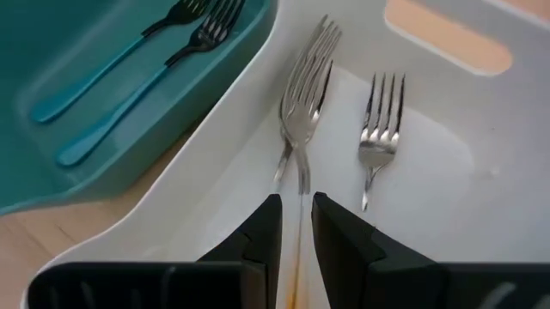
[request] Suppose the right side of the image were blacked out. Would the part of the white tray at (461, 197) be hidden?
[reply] Yes
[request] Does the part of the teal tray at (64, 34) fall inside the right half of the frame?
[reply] No
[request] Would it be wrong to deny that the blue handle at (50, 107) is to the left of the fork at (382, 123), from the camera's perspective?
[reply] Yes
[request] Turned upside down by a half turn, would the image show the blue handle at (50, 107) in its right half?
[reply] Yes
